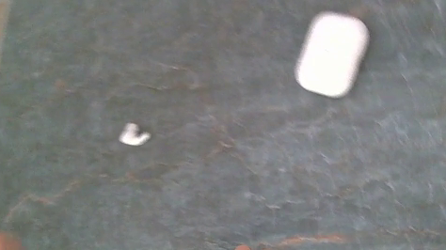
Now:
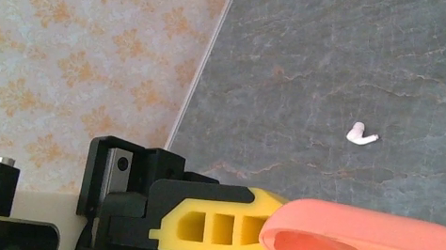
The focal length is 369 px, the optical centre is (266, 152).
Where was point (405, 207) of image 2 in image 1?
[181, 196]
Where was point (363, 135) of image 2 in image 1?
[138, 135]
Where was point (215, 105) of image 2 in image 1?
[11, 133]
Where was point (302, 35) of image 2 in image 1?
[74, 43]
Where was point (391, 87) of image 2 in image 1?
[153, 83]
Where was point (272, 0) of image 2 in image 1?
[42, 10]
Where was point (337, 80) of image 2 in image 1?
[110, 84]
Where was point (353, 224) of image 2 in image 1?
moved
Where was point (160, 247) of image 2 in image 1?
out of view
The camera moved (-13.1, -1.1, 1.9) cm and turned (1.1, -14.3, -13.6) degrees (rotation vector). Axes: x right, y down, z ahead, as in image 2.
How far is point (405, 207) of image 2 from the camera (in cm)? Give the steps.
In image 1: (181, 196)
Lens distortion: small
With the camera's turn undone = (181, 196) rotated by (-1.1, 14.3, 13.6) degrees = (265, 192)
Shift in x = 265 - 405 = -140 px
Pixels from centre = 265 - 266 = -1 px
Depth = (focal length · move right - pixels from centre · move ahead) / shift = (369 · (-13.1) - (-1) · 1.9) / (-140) = (-4833.9 - (-1.9)) / (-140) = -4832 / (-140) = 34.5 cm
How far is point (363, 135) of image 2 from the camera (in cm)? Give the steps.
In image 1: (138, 135)
Lens distortion: small
With the camera's turn undone = (138, 135) rotated by (-1.1, 14.3, 13.6) degrees = (240, 125)
Shift in x = 240 - 363 = -123 px
Pixels from centre = 240 - 266 = -26 px
Depth = (focal length · move right - pixels from centre · move ahead) / shift = (369 · (-13.1) - (-26) · 1.9) / (-123) = (-4833.9 - (-49.4)) / (-123) = -4784.5 / (-123) = 38.9 cm
